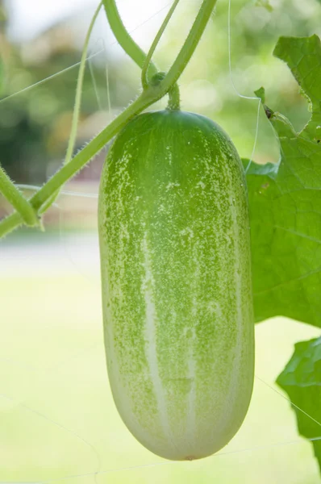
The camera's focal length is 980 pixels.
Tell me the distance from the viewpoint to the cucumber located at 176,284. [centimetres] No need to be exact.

36 cm

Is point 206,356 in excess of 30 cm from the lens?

yes

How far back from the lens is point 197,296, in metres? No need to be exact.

0.36 m

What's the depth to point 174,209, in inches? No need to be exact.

14 in

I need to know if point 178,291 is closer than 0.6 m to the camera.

yes

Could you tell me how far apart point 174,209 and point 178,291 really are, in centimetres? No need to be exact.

3 cm

